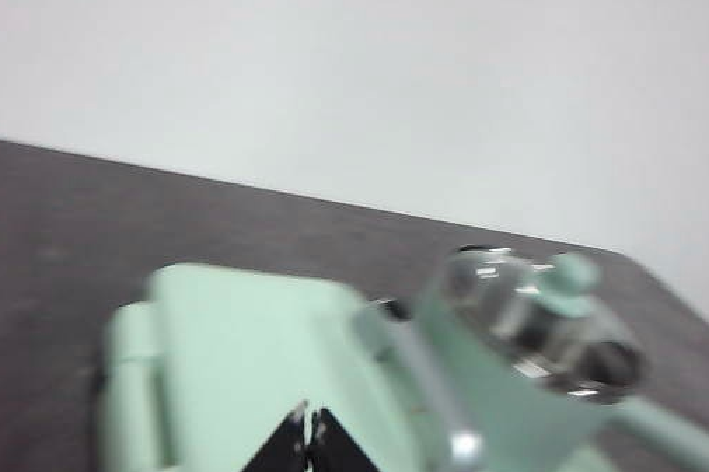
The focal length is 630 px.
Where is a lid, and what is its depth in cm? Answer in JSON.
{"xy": [537, 311], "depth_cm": 43.6}
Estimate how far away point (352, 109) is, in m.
0.776
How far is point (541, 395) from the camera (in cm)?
39.6
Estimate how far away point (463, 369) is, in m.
0.415
